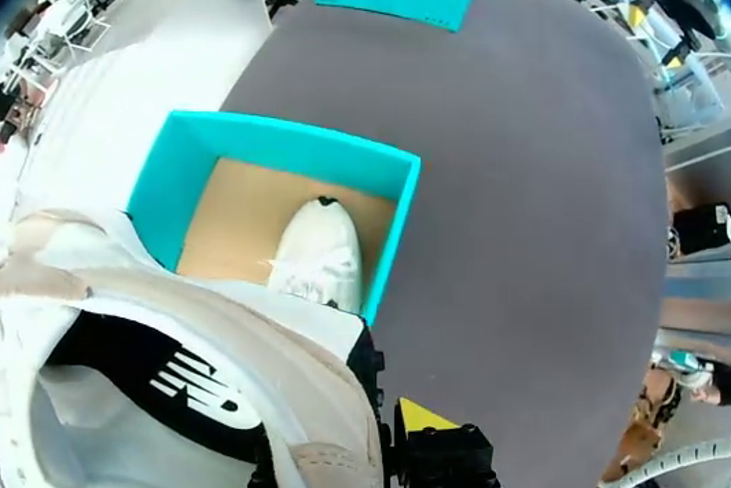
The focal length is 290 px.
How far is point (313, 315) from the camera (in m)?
0.119
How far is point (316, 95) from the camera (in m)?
0.379
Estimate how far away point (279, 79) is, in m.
0.376
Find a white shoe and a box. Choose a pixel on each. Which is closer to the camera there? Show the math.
White shoe: at (316, 267), depth ≈ 29.1 cm
Box: at (226, 178), depth ≈ 36.4 cm
Depths: 29.1 < 36.4
Closer to the camera: white shoe
